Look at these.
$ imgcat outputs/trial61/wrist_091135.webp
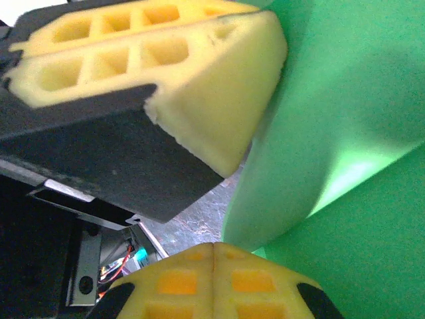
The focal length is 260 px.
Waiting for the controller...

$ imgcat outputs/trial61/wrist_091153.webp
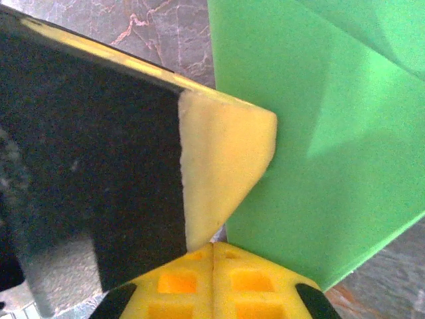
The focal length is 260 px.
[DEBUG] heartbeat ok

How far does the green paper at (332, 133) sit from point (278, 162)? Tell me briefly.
1.7 centimetres or so.
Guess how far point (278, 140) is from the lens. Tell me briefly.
7.6 centimetres, roughly.
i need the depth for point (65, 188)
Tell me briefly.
Estimated at 4.2 centimetres.
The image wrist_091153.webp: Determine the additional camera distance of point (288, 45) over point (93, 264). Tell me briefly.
Approximately 2.3 centimetres.
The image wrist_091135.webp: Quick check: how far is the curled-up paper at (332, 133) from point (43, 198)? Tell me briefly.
It's about 8.2 centimetres.
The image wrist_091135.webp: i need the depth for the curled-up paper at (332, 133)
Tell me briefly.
Somewhere near 6.3 centimetres.
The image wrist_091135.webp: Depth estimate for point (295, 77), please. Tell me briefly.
I'd say 6.7 centimetres.
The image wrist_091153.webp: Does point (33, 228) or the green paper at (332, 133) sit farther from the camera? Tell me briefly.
The green paper at (332, 133) sits farther back.
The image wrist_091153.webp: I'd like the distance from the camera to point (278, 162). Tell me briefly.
Depth: 7.6 centimetres.
